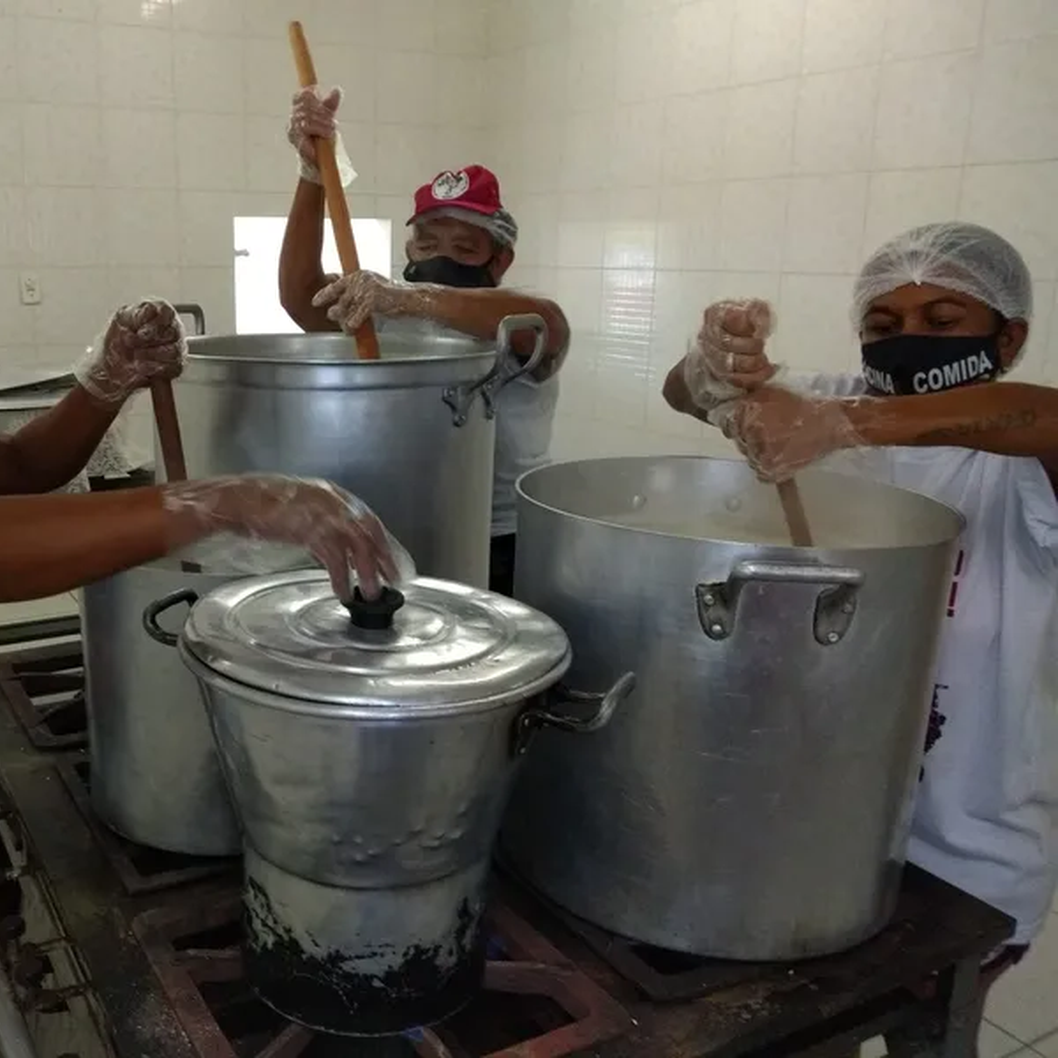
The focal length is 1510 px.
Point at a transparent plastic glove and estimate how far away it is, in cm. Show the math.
Pixel: (297, 524)
Edge pixels: (168, 485), (404, 570)
Apparent size = sqrt((404 - 168)**2 + (570 - 485)**2) = 251 px
True size ~ 24.1 cm
Distance = focal length * true size / apparent size = 1510 * 24.1 / 251 = 145.0 cm
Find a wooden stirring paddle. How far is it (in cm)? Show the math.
Pixel: (332, 191)
Edge pixels: (293, 22), (371, 357)
Apparent size = sqrt((371 - 293)**2 + (357 - 22)**2) = 344 px
True size ~ 48.0 cm
Distance = focal length * true size / apparent size = 1510 * 48.0 / 344 = 210.7 cm
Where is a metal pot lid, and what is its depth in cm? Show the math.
Pixel: (376, 644)
Edge pixels: (186, 630), (566, 658)
Apparent size = sqrt((566 - 186)**2 + (658 - 630)**2) = 381 px
True size ~ 34.7 cm
Distance = focal length * true size / apparent size = 1510 * 34.7 / 381 = 137.5 cm
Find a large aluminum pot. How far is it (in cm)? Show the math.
Pixel: (732, 702)
Edge pixels: (722, 956), (739, 462)
Apparent size = sqrt((739 - 722)**2 + (956 - 462)**2) = 494 px
True size ~ 47.9 cm
Distance = focal length * true size / apparent size = 1510 * 47.9 / 494 = 146.4 cm
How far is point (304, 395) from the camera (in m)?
1.714
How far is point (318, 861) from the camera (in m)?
1.366
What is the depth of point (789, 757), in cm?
142.5
